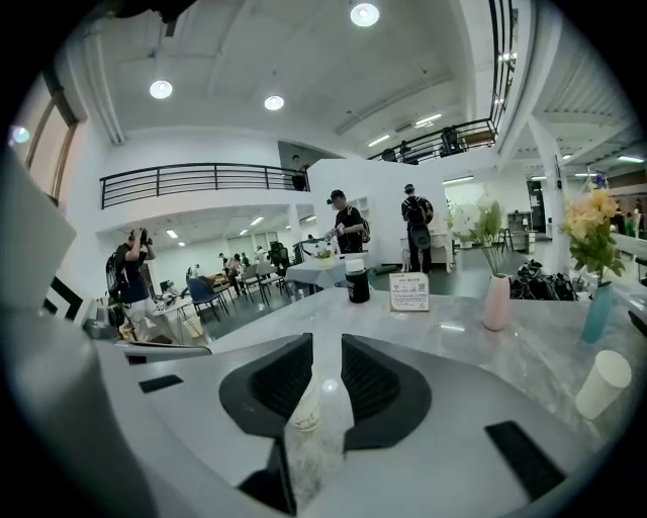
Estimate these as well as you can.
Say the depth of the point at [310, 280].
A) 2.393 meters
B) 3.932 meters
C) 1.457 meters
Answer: C) 1.457 meters
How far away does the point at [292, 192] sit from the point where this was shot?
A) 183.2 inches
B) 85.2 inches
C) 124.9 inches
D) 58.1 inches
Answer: A) 183.2 inches
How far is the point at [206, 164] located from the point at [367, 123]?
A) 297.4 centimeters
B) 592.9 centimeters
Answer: B) 592.9 centimeters
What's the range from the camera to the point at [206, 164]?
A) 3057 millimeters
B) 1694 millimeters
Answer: A) 3057 millimeters
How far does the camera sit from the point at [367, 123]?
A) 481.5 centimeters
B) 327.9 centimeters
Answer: A) 481.5 centimeters
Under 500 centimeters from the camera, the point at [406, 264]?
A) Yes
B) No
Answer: A) Yes
